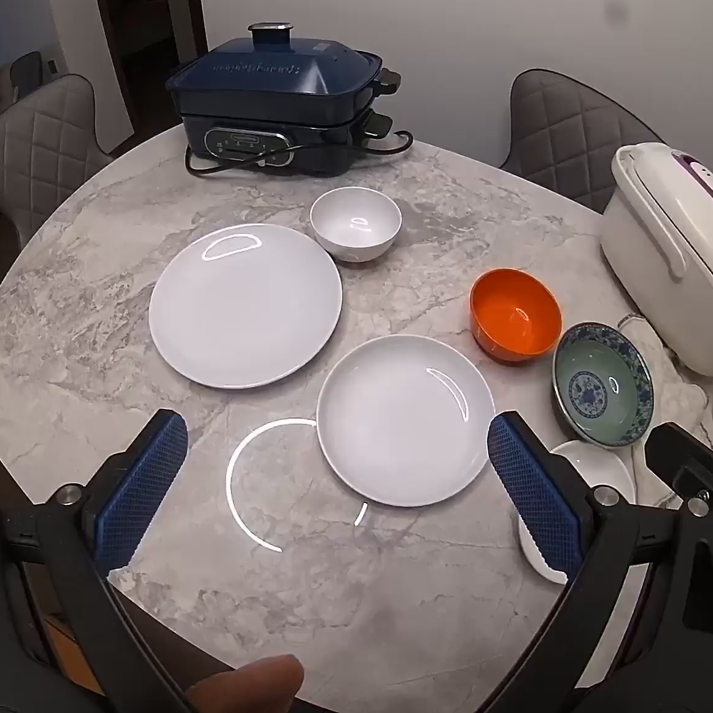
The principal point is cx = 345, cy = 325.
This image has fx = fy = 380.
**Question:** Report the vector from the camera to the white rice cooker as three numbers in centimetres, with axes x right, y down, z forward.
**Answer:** (38.2, -9.8, 32.5)

